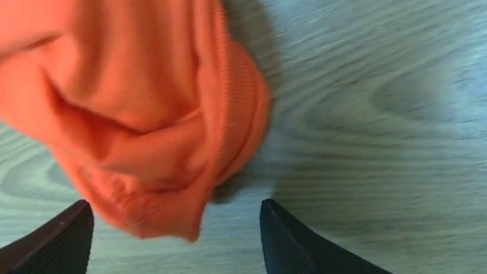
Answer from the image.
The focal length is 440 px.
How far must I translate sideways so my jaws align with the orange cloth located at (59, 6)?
24mm to the left, more or less.

